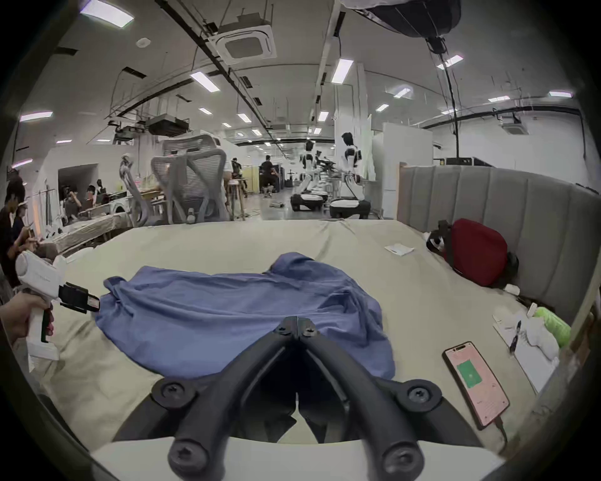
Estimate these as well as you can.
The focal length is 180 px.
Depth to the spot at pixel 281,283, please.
about 15.5 inches
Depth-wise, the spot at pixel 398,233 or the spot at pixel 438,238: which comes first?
the spot at pixel 438,238
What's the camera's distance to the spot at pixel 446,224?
about 18.3 inches
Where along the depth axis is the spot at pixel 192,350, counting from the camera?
about 8.2 inches
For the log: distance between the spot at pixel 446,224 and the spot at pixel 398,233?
about 12.1 inches
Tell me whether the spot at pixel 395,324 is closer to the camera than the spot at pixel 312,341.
no
